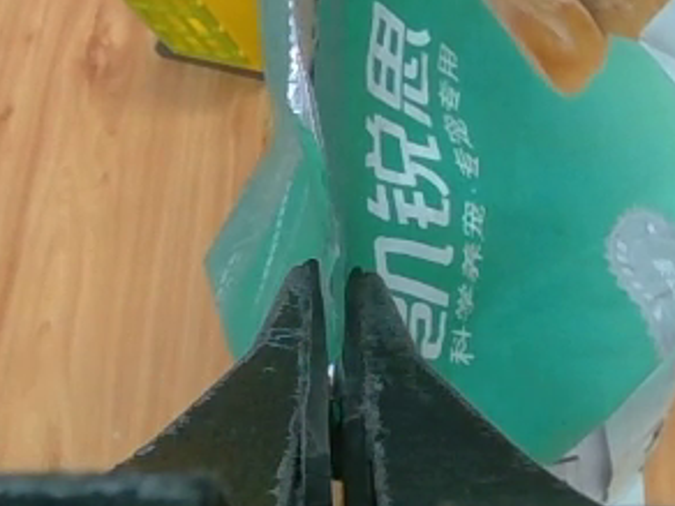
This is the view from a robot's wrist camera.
**Say which is nearer to the lens: point [433, 176] or point [130, 160].**
point [433, 176]

**What's the camera's distance to point [320, 1], in centimetres?**
16.0

**Ranking point [105, 91] and point [394, 389] by distance from the camera, which comes out farther?**
point [105, 91]

**please estimate depth for point [243, 174]
Use centimetres.**
54.5

